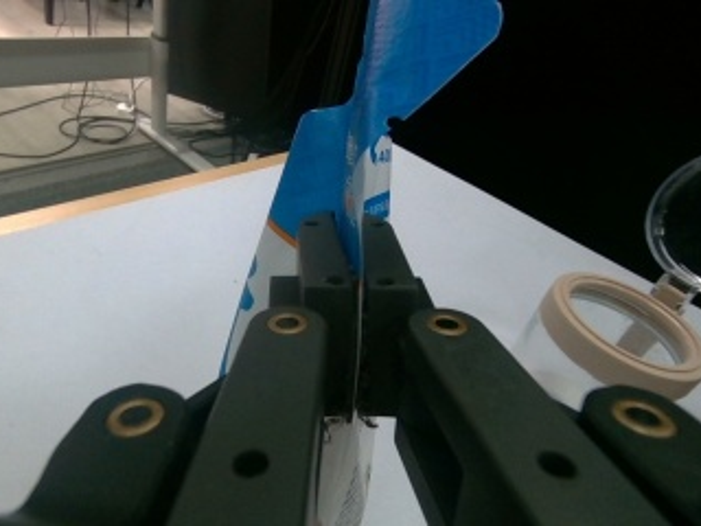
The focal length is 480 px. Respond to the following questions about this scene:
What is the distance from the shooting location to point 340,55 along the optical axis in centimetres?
153.1

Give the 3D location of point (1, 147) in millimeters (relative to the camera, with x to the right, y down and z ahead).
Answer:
(-1241, -410, 1576)

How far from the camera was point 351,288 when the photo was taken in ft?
0.28

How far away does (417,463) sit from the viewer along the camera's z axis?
78 millimetres

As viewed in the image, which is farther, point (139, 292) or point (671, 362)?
point (139, 292)

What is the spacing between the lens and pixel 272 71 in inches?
69.28

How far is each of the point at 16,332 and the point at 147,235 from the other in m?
0.12

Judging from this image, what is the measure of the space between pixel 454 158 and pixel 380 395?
49.62 inches

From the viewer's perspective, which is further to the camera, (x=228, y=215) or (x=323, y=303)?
(x=228, y=215)

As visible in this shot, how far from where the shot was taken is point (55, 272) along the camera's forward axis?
12.12 inches

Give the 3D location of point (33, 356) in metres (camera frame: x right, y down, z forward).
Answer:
(-0.180, 0.053, 0.254)

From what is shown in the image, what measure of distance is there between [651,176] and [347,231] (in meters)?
1.08

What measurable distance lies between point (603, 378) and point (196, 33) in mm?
1955

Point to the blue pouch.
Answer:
(360, 154)

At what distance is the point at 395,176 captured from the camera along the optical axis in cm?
56.6

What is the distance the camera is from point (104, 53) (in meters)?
1.57

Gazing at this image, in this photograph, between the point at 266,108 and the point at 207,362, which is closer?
the point at 207,362

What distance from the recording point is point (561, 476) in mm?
54
